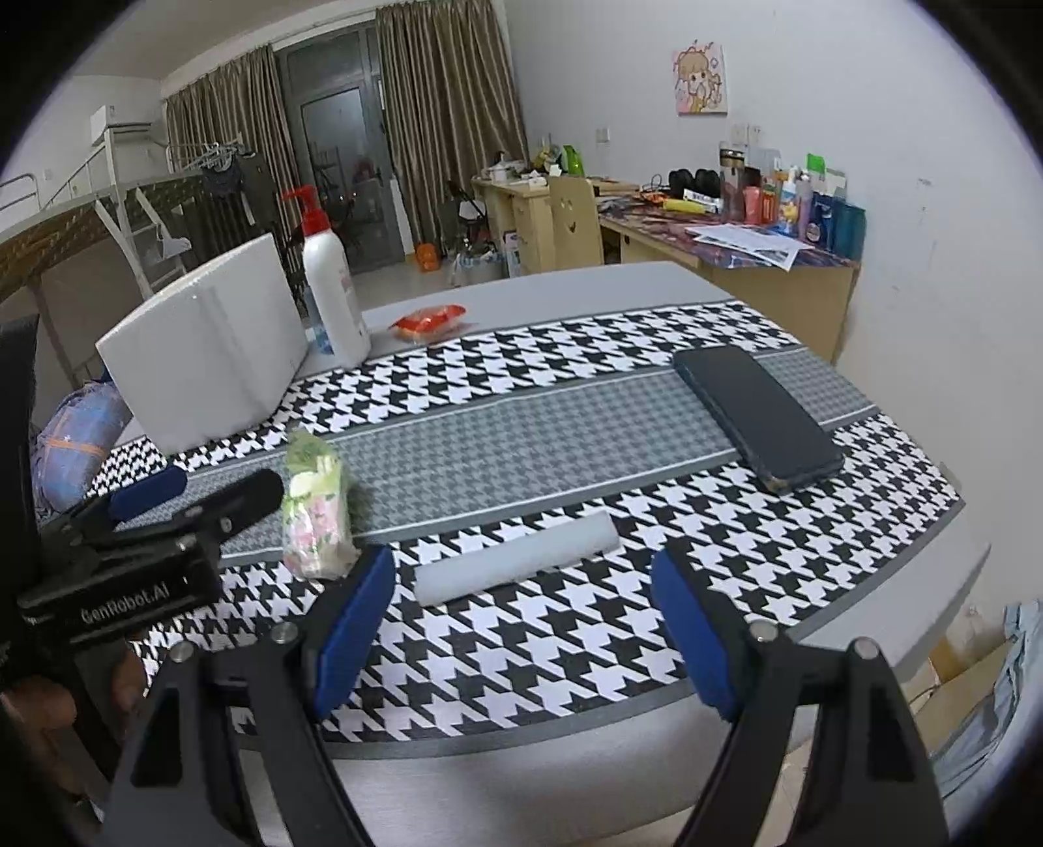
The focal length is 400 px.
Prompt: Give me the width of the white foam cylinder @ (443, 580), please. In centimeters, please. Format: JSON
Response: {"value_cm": 2.2}

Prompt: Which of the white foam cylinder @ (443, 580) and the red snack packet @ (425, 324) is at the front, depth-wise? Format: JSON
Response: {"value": "white foam cylinder"}

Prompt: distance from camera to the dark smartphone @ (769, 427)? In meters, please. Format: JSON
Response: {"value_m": 0.242}

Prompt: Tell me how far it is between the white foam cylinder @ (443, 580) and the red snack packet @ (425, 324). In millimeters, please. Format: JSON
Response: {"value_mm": 289}

